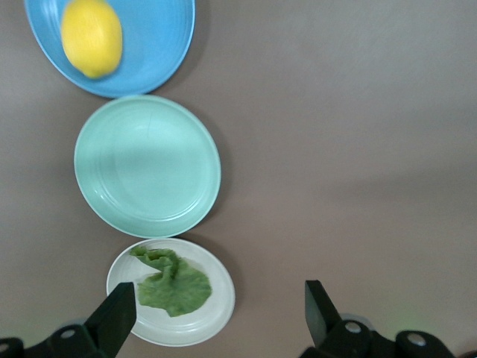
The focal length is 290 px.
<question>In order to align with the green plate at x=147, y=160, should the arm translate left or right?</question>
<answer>Left</answer>
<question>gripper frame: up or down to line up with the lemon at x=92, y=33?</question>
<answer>Up</answer>
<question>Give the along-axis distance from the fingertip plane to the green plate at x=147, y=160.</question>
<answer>224 mm</answer>
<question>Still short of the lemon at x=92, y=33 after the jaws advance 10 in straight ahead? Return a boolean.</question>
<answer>False</answer>
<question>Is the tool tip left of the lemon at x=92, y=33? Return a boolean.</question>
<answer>False</answer>
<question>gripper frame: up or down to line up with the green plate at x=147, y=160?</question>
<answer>Up</answer>
